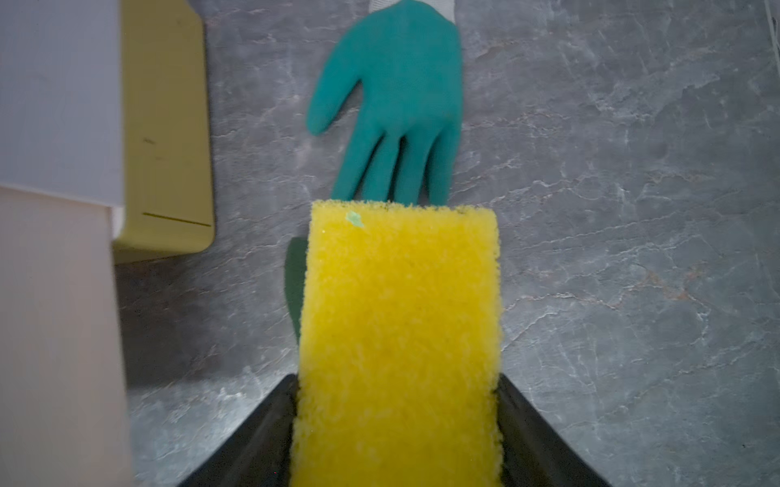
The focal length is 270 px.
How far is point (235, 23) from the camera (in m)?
0.239
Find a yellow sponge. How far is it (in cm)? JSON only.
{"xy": [402, 330], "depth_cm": 7.9}
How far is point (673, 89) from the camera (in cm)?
21.4
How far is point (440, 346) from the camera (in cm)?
7.9
